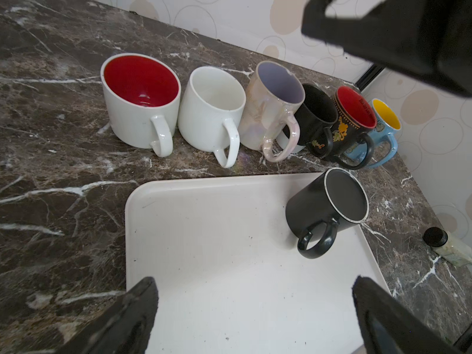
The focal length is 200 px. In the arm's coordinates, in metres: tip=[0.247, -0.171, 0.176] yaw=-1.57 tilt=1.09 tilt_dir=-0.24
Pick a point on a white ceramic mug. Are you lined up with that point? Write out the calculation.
White ceramic mug: pixel (262, 132)
Where the gripper would land if lowered vertically: (192, 306)
Offset right in the image ≈ 0.066 m
Offset up in the image ≈ 0.230 m
Image right, in the arm's axes = (cos(yaw), sin(yaw)) = (cos(-1.57), sin(-1.57)) = (0.001, -1.000)
Image up, in the arm's axes = (-sin(yaw), cos(yaw)) = (1.000, 0.001)
Move = offset right × image right + offset up × image up = 0.066 × (0.001, -1.000) + 0.230 × (1.000, 0.001) = (0.230, -0.066) m
Goal = tip + move = (0.247, -0.171) + (0.230, -0.066) = (0.477, -0.237) m
Length of the move = √(0.230² + (-0.066)²) = 0.239 m
Lined up (within 0.02 m)? 0.239 ≥ 0.02, so no
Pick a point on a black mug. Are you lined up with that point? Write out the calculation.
Black mug: pixel (332, 202)
Where the gripper would land if lowered vertically: (192, 306)
Offset right in the image ≈ 0.142 m
Offset up in the image ≈ 0.104 m
Image right, in the arm's axes = (cos(yaw), sin(yaw)) = (cos(-1.57), sin(-1.57)) = (0.001, -1.000)
Image up, in the arm's axes = (-sin(yaw), cos(yaw)) = (1.000, 0.001)
Move = offset right × image right + offset up × image up = 0.142 × (0.001, -1.000) + 0.104 × (1.000, 0.001) = (0.104, -0.142) m
Goal = tip + move = (0.247, -0.171) + (0.104, -0.142) = (0.351, -0.313) m
Length of the move = √(0.104² + (-0.142)²) = 0.176 m
Lined up (within 0.02 m)? 0.176 ≥ 0.02, so no
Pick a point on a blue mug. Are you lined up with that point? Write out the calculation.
Blue mug: pixel (381, 134)
Where the gripper would land if lowered vertically: (192, 306)
Offset right in the image ≈ 0.333 m
Offset up in the image ≈ 0.294 m
Image right, in the arm's axes = (cos(yaw), sin(yaw)) = (cos(-1.57), sin(-1.57)) = (0.001, -1.000)
Image up, in the arm's axes = (-sin(yaw), cos(yaw)) = (1.000, 0.001)
Move = offset right × image right + offset up × image up = 0.333 × (0.001, -1.000) + 0.294 × (1.000, 0.001) = (0.294, -0.333) m
Goal = tip + move = (0.247, -0.171) + (0.294, -0.333) = (0.541, -0.504) m
Length of the move = √(0.294² + (-0.333)²) = 0.444 m
Lined up (within 0.02 m)? 0.444 ≥ 0.02, so no
